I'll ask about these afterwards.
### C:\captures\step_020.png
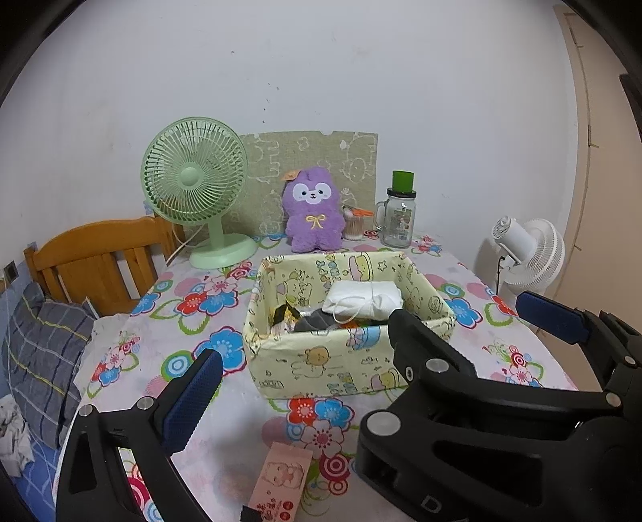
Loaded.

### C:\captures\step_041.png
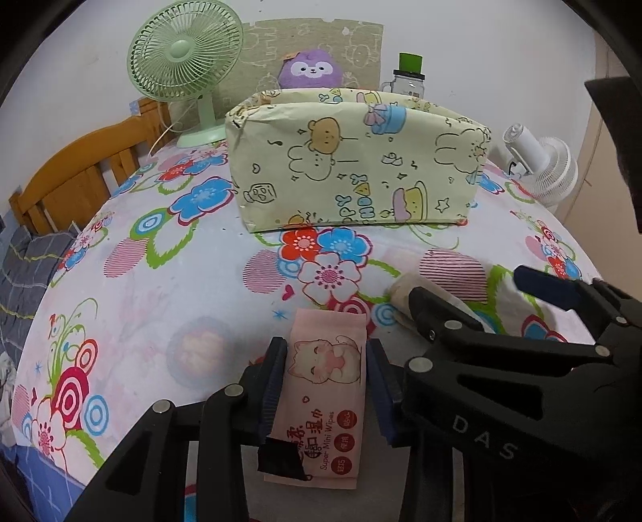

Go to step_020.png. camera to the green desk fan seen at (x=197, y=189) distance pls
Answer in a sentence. The camera's distance to the green desk fan seen at (x=197, y=189) comes out to 15.0 in.
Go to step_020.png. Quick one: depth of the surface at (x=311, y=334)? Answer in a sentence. Measured from the camera, the surface at (x=311, y=334) is 7.6 in away.
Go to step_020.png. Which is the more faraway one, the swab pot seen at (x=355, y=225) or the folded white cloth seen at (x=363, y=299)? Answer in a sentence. Comparing how far the swab pot seen at (x=355, y=225) and the folded white cloth seen at (x=363, y=299) are from the camera, the farther is the swab pot.
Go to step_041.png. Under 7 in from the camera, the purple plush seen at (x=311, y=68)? no
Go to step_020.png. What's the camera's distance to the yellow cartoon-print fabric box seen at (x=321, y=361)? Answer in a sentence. The depth of the yellow cartoon-print fabric box seen at (x=321, y=361) is 8.0 in.
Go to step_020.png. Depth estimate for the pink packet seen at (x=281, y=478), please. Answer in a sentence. In camera coordinates, the pink packet seen at (x=281, y=478) has a depth of 6.2 in.
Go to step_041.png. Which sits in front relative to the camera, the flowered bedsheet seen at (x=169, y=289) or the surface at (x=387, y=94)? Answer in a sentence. Checking the flowered bedsheet seen at (x=169, y=289) against the surface at (x=387, y=94), the one with less depth is the flowered bedsheet seen at (x=169, y=289).
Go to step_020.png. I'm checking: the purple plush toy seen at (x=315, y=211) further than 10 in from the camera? yes
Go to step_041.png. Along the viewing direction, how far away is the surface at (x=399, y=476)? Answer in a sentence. From the lens, the surface at (x=399, y=476) is about 3.3 in away.
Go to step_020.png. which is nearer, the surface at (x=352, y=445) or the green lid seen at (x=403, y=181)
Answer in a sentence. Looking at the surface at (x=352, y=445) and the green lid seen at (x=403, y=181), the camera sits closer to the surface at (x=352, y=445).
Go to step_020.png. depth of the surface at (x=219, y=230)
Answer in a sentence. The estimated depth of the surface at (x=219, y=230) from the camera is 21.0 in.
